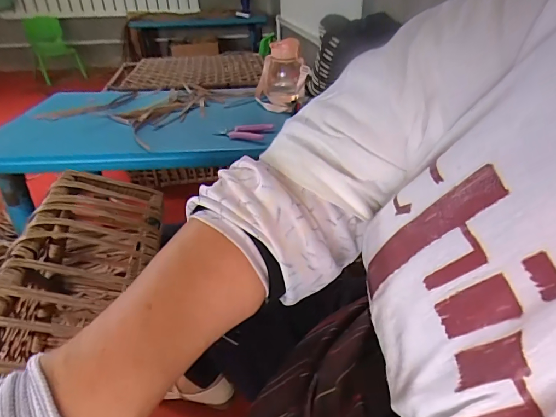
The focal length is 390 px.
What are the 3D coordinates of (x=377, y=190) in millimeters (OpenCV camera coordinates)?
(66, -12, 252)

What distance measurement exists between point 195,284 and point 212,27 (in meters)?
2.169

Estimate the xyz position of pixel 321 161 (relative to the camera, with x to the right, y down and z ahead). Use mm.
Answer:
(28, -30, 249)

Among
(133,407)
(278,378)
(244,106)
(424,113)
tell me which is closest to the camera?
(133,407)

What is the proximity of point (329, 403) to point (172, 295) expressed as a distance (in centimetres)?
18.0

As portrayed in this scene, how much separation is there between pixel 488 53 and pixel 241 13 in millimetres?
1984

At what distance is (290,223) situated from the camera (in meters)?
0.234

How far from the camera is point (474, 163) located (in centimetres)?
17.7

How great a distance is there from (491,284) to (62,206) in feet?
1.453

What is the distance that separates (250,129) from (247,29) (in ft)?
4.569

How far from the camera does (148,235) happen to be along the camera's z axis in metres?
0.477

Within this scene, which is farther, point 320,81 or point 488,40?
point 320,81

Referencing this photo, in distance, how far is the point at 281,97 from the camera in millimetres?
1098

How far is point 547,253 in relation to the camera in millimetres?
149

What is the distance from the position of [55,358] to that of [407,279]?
177 mm

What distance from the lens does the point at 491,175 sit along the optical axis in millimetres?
169

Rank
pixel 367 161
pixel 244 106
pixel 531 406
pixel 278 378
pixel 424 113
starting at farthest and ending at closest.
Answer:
pixel 244 106 → pixel 278 378 → pixel 367 161 → pixel 424 113 → pixel 531 406

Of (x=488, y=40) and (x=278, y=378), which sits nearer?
(x=488, y=40)

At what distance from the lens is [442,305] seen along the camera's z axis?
18.1 cm

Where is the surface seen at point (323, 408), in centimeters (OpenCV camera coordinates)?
(3.8, 16.5, 31.9)

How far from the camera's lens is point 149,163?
89.1 centimetres

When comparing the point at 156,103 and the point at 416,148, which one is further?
the point at 156,103

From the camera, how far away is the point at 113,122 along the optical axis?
3.527 feet
